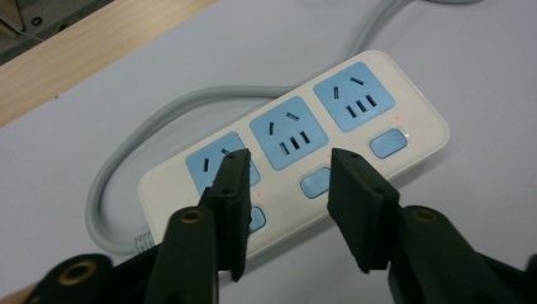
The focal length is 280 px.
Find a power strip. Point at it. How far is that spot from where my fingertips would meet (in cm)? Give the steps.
Where the fingertips would meet: pixel (291, 170), depth ≈ 11.4 cm
Power strip: pixel (360, 110), depth ≈ 15.2 cm
Forward = object depth - fingertip depth = 15.2 - 11.4 = 3.8 cm
Right of the fingertips ≈ 4.1 cm
Down from the fingertips ≈ -3.0 cm
Straight-line distance = sqrt(forward^2 + right^2 + down^2) = sqrt(3.8^2 + 4.1^2 + (-3.0)^2) = 6.3 cm
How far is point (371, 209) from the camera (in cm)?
7.2
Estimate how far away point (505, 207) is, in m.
0.155
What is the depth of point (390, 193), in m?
0.072
